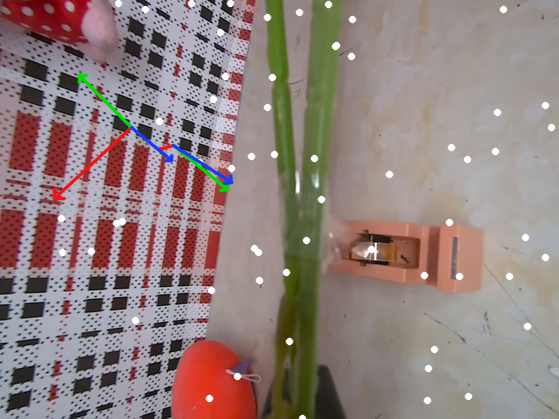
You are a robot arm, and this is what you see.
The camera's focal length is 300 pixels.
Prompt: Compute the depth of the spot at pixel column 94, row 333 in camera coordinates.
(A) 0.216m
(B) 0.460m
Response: B

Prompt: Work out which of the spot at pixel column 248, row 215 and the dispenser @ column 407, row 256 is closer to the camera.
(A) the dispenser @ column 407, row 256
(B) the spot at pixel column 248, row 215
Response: A

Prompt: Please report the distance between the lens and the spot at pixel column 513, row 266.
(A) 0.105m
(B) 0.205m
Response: B

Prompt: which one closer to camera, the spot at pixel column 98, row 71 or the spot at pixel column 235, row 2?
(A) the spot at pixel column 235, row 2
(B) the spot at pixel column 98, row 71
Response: B

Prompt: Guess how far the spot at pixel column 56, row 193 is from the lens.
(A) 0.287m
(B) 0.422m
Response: B

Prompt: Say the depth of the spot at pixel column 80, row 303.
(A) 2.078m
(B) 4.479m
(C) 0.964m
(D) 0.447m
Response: D

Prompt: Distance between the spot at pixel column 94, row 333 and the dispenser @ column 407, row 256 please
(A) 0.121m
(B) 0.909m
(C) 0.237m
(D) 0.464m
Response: D

